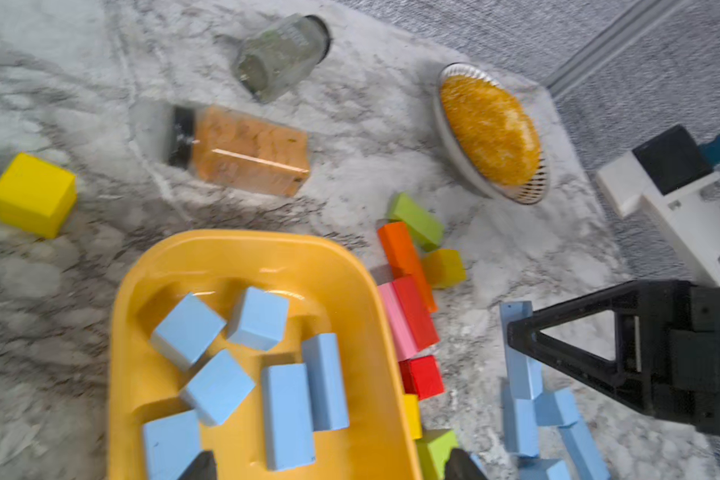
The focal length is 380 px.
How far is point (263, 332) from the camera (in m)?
0.245
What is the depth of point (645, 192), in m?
0.205
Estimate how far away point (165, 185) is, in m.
0.281
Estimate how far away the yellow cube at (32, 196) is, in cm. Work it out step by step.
Actual span ≈ 3.9 cm
Edges: (19, 228), (47, 162)
Span in the image = √((47 − 19)² + (228 − 162)²) = 72 px
Depth = focal length × actual span / span in the image = 380 × 3.9 / 72 = 20.6 cm
